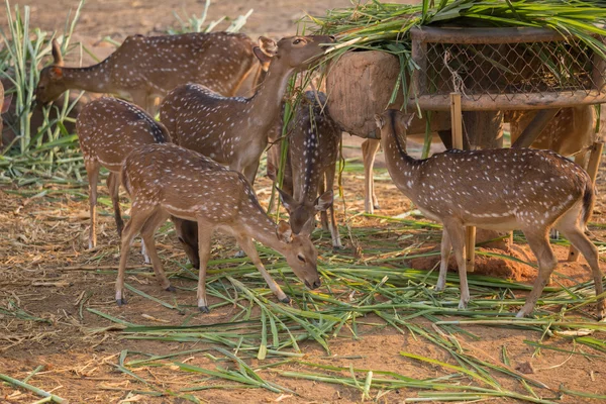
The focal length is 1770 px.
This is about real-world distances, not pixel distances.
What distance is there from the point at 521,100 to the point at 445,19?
89cm

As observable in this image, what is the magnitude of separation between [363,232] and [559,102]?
420 cm

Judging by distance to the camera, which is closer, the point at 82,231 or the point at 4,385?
the point at 4,385

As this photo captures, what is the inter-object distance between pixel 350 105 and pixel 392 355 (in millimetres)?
2643

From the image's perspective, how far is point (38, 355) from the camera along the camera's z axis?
10719 mm

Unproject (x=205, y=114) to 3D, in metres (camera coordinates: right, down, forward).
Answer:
(-0.87, -0.78, 15.73)

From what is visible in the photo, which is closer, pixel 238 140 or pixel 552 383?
pixel 552 383

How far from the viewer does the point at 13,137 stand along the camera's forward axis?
848 inches

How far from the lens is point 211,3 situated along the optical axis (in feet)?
114

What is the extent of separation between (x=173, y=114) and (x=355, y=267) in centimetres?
343

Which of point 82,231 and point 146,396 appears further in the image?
point 82,231

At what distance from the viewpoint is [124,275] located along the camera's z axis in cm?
1370

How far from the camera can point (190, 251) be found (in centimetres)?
1368

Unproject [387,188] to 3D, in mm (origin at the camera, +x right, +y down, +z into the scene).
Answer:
(948, -153, 19875)

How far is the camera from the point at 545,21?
1206cm

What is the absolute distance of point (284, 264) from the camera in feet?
45.4

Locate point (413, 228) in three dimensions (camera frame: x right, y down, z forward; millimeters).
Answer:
(1003, 243, 16031)

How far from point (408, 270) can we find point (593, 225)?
116 inches

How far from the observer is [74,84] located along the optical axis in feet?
70.8

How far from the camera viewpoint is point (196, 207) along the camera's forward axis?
41.0ft

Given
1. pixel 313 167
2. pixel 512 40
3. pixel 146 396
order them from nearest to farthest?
pixel 146 396 < pixel 512 40 < pixel 313 167

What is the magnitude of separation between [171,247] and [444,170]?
3699mm

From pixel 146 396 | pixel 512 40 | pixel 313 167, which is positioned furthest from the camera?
pixel 313 167
